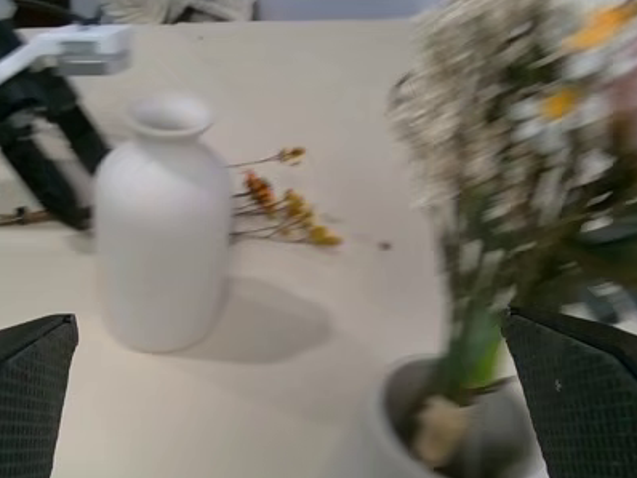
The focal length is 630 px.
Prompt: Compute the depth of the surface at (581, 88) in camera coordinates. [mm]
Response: ~156 millimeters

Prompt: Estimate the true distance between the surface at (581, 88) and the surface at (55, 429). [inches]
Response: ~5.3 inches

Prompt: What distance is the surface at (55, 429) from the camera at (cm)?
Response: ~8.7 centimeters

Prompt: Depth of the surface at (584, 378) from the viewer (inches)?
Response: ~3.3 inches

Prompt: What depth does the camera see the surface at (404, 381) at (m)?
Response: ~0.206 meters

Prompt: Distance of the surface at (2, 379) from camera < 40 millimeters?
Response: no

